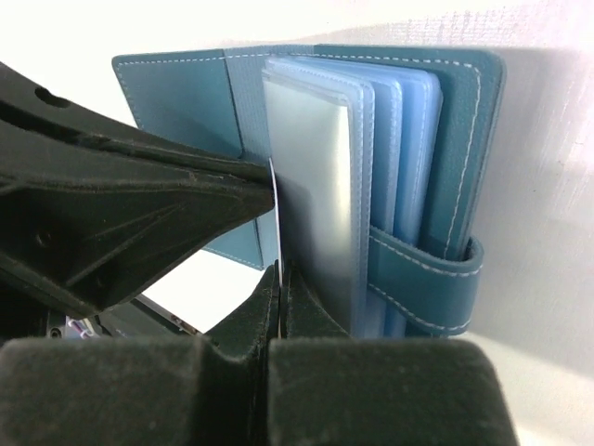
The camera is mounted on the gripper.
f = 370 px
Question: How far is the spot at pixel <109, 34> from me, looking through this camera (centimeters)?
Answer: From the look of it, the spot at pixel <109, 34> is 18.0 cm from the camera.

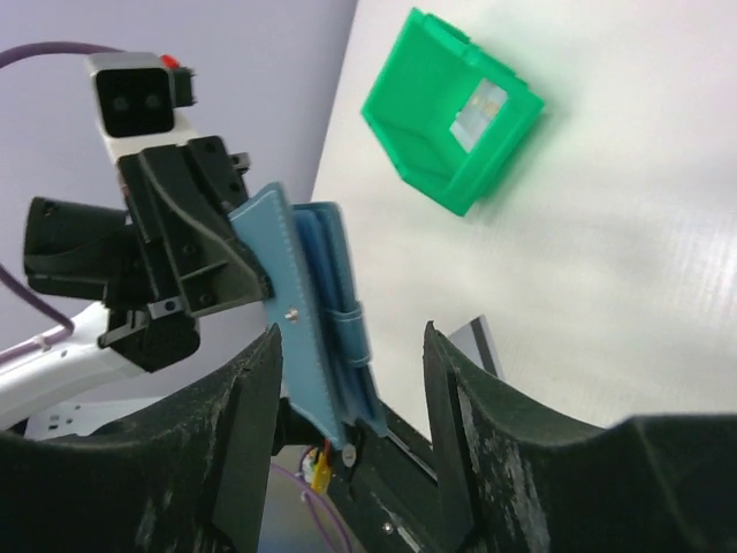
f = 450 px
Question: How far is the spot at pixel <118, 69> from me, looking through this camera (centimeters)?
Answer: From the look of it, the spot at pixel <118, 69> is 24.7 cm from the camera.

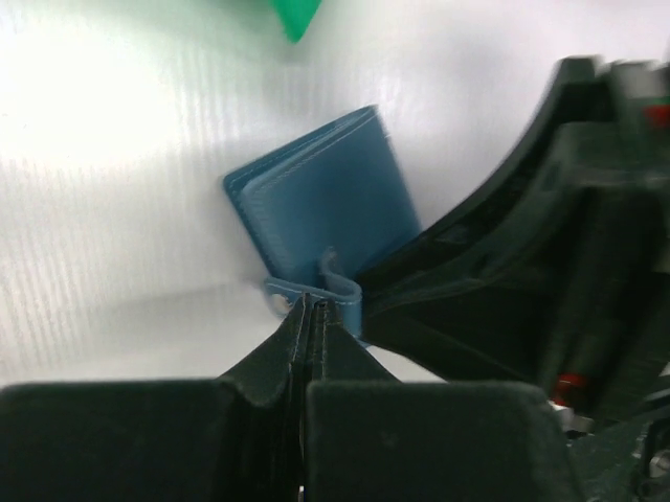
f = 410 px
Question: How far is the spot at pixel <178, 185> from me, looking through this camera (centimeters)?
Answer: From the look of it, the spot at pixel <178, 185> is 16.6 cm from the camera.

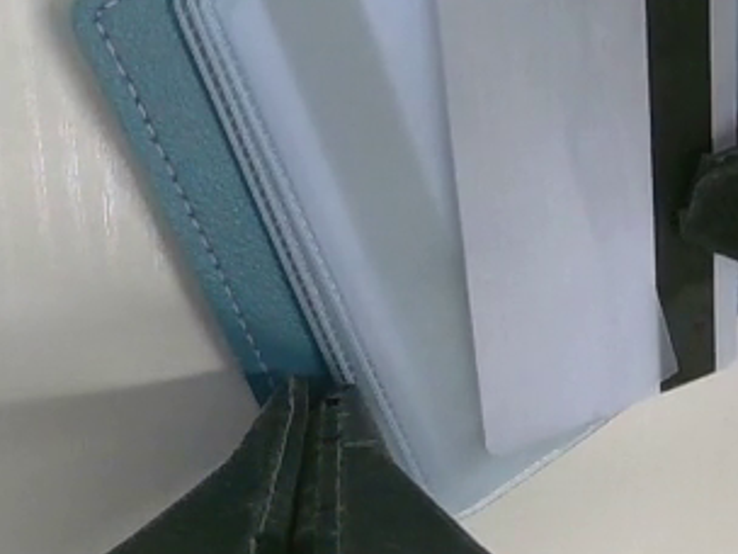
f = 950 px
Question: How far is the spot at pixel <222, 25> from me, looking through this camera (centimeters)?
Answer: From the look of it, the spot at pixel <222, 25> is 12.3 cm from the camera.

